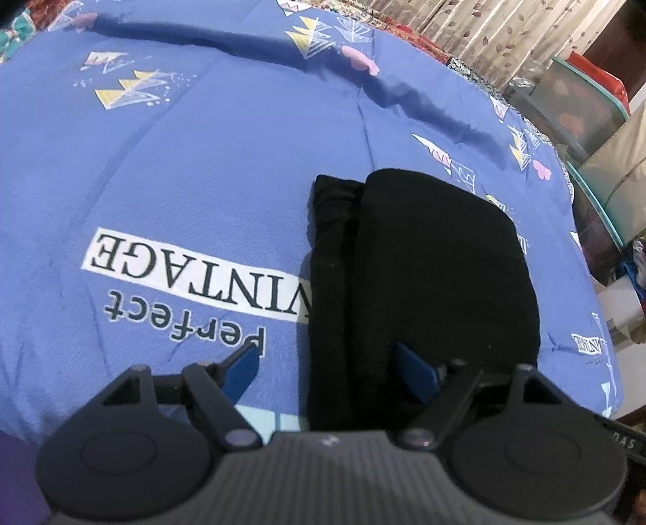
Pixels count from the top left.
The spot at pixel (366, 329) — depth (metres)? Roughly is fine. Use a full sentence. Looking through the camera, the spot at pixel (366, 329) is about 0.16 m away.
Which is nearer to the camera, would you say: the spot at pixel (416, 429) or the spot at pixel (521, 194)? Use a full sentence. In the depth comparison of the spot at pixel (416, 429) and the spot at pixel (521, 194), the closer one is the spot at pixel (416, 429).
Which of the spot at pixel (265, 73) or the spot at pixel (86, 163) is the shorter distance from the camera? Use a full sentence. Weighing the spot at pixel (265, 73) against the spot at pixel (86, 163) for camera distance, the nearer is the spot at pixel (86, 163).
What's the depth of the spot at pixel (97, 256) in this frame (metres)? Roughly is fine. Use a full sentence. In this image, the depth of the spot at pixel (97, 256) is roughly 0.15 m.
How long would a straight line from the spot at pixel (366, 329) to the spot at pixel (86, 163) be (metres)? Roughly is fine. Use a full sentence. The vector from the spot at pixel (366, 329) to the spot at pixel (86, 163) has a length of 0.26 m.
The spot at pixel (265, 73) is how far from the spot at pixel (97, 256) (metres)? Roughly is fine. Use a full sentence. The segment joining the spot at pixel (97, 256) and the spot at pixel (265, 73) has a length of 0.39 m.
